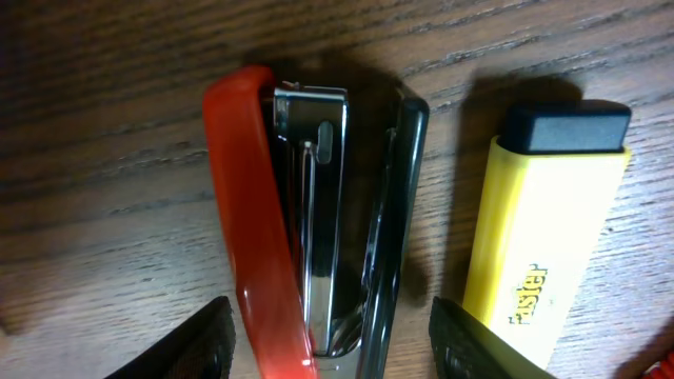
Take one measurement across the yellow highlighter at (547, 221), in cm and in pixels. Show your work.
Actual span ~ 2.6 cm
Edge pixels: (483, 196), (595, 241)
Apparent span = sqrt((595 - 483)**2 + (241 - 196)**2) = 121 px
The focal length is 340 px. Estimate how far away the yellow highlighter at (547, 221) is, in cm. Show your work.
Distance from the camera = focal length * actual span / apparent span = 340 * 2.6 / 121 = 7.3 cm
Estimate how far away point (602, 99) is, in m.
0.075
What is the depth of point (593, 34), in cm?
6.9
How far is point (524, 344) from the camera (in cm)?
9.1
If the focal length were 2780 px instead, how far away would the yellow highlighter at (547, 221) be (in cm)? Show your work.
Distance from the camera = focal length * actual span / apparent span = 2780 * 2.6 / 121 = 59.7 cm
